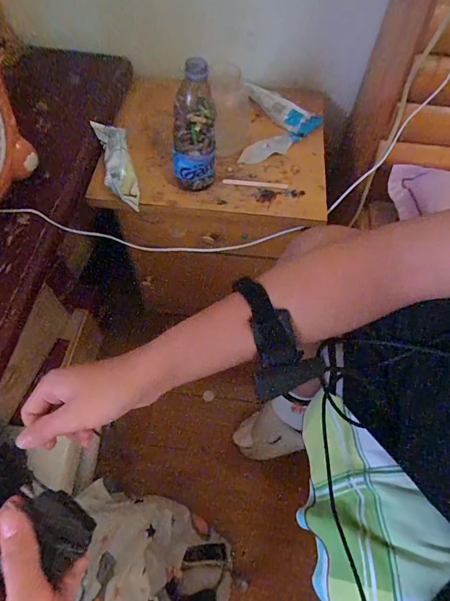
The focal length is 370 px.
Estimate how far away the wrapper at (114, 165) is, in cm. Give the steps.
Edges: (111, 125), (131, 208)
Actual size ≈ 14.1 cm
Size in pixels = √((131 - 111)² + (208 - 125)²) = 85 px
Distance from the camera = focal length · actual size / size in pixels = 370 · 14.1 / 85 = 61.4 cm
